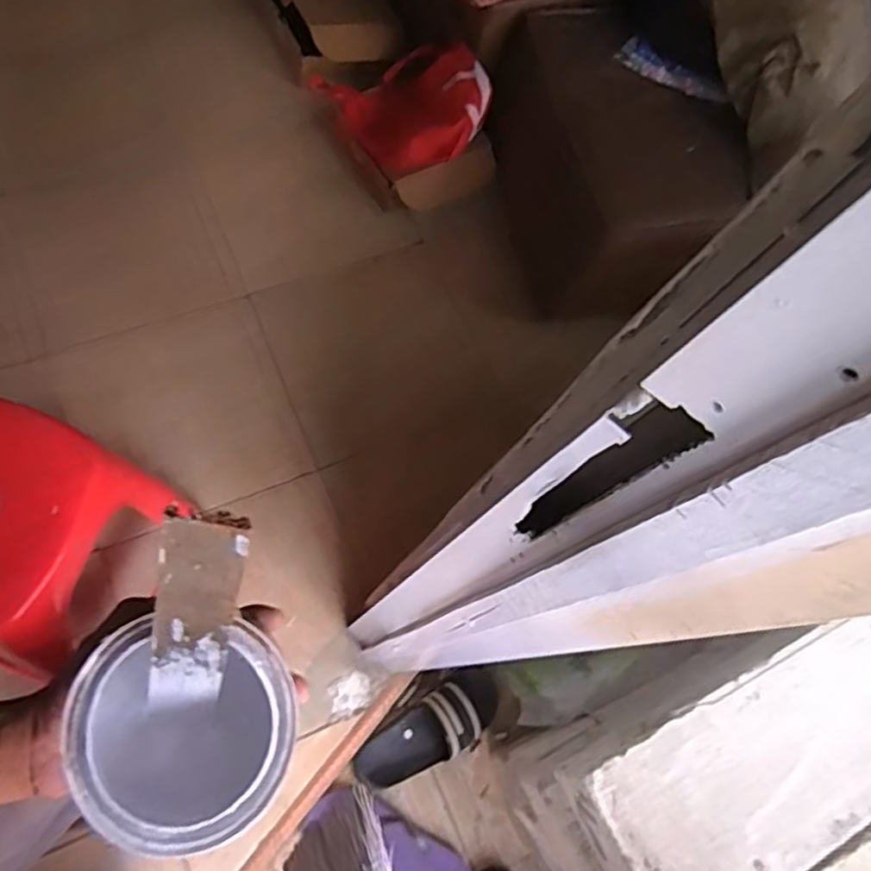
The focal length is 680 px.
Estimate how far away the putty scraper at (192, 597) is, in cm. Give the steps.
Edge pixels: (207, 513), (190, 703)
True span ≈ 8.7 cm
Apparent span = sqrt((207 - 190)^2 + (703 - 513)^2) = 191 px
Distance from the camera = focal length * true span / apparent span = 680 * 8.7 / 191 = 31.0 cm
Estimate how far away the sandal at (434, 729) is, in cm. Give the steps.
Edge pixels: (361, 782), (492, 676)
True span ≈ 27.9 cm
Apparent span = sqrt((492 - 361)^2 + (782 - 676)^2) = 169 px
Distance from the camera = focal length * true span / apparent span = 680 * 27.9 / 169 = 112.3 cm
